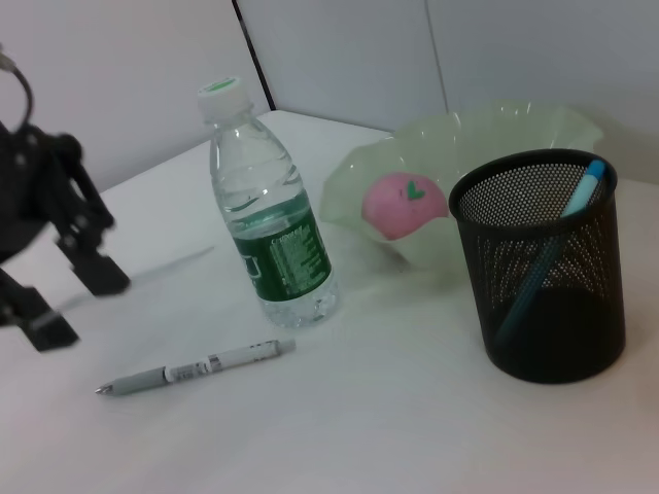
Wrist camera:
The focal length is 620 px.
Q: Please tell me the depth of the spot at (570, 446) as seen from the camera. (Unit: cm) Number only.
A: 31.1
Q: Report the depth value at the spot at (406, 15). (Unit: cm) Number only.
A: 62.0
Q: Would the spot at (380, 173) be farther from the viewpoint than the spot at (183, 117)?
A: No
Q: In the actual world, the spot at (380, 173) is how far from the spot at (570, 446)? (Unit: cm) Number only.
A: 31.4
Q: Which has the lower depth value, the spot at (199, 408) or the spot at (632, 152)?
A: spot at (199, 408)
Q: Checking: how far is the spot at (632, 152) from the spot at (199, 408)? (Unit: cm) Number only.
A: 37.8
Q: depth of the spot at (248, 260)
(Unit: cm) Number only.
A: 42.9
